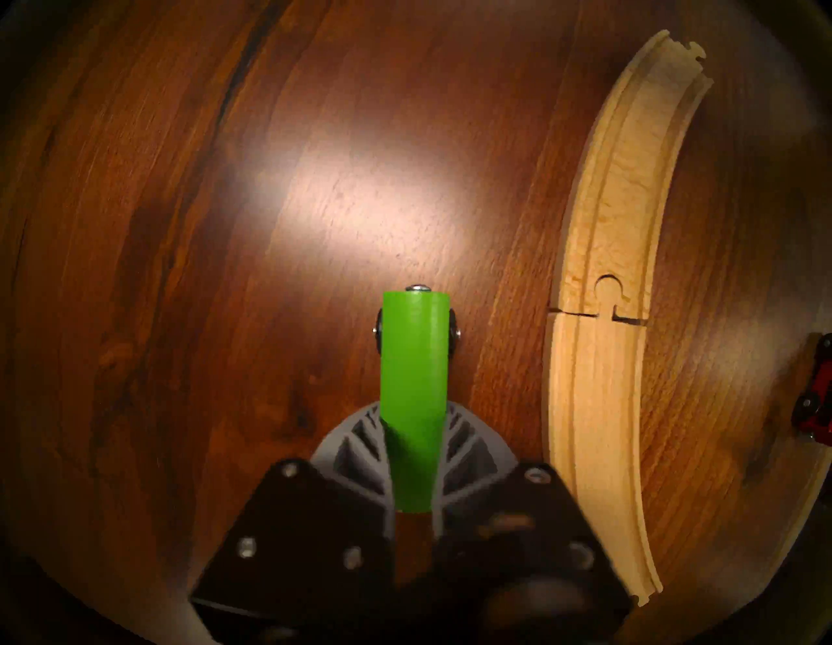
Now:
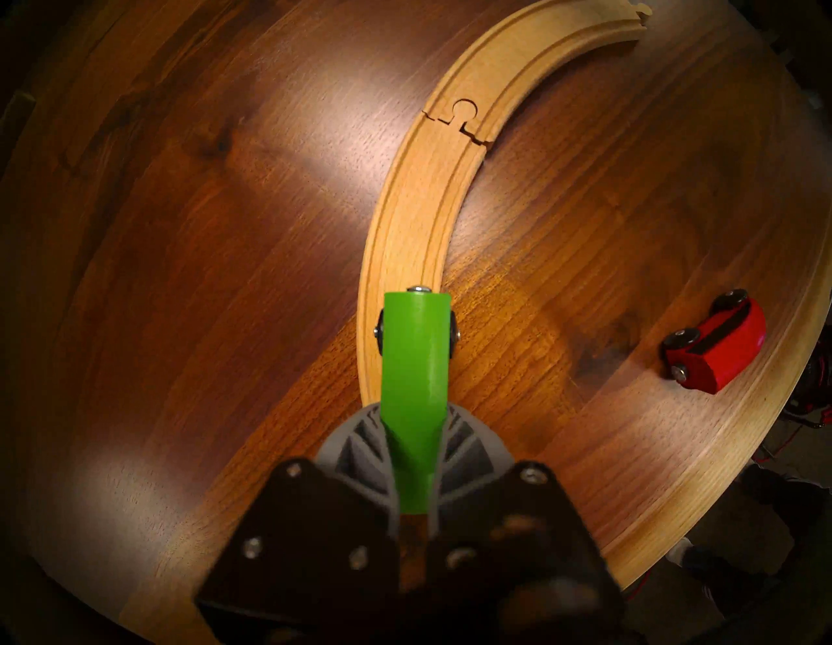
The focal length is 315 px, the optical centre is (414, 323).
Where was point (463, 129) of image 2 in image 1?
[616, 316]
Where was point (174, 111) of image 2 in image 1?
[198, 384]
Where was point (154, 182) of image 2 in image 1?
[225, 482]
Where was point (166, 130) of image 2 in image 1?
[202, 413]
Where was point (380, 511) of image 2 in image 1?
on the gripper
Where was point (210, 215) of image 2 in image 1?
hidden
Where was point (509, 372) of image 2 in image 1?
[698, 512]
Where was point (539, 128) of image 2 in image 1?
[671, 264]
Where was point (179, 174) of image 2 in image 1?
[258, 467]
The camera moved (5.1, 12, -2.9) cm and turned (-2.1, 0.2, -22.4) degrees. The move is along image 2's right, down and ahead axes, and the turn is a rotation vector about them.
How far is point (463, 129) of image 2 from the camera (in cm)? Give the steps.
Match in image 1: (616, 316)
Lens distortion: too large to triangulate
Depth ≈ 15.0 cm
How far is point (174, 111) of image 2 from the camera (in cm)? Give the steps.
Match in image 1: (198, 384)
Lens distortion: too large to triangulate
Depth ≈ 16.7 cm
